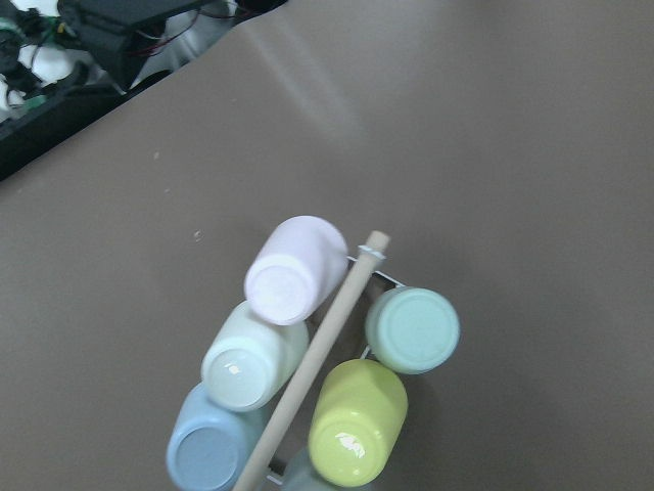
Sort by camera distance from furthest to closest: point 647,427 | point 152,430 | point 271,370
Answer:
point 152,430
point 647,427
point 271,370

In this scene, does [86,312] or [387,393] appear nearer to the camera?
[387,393]

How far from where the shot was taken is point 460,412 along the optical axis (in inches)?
17.74

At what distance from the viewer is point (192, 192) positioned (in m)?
0.50

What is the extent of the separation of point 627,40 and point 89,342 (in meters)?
0.63

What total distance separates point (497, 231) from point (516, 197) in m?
0.04

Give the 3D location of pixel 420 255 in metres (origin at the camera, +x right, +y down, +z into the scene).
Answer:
(0.092, 0.007, 0.470)

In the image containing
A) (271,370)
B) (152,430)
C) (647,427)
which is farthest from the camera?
(152,430)

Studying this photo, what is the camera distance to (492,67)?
483mm

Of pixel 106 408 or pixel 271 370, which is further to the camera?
pixel 106 408

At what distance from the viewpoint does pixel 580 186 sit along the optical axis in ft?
1.51

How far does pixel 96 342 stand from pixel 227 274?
0.16 m

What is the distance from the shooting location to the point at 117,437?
1.594 feet

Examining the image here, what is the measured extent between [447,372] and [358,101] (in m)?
0.29

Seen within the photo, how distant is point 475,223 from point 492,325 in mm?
100

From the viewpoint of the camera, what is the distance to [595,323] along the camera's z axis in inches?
17.51

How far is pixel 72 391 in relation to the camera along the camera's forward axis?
497mm

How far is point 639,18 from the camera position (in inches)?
18.60

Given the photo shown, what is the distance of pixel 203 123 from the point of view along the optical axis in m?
0.51

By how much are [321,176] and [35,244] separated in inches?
12.69

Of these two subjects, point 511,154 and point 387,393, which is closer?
point 387,393

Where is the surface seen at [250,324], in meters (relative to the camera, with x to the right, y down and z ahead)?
(-0.049, 0.049, 0.305)

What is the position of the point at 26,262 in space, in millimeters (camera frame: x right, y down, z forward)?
(-329, 15, 518)
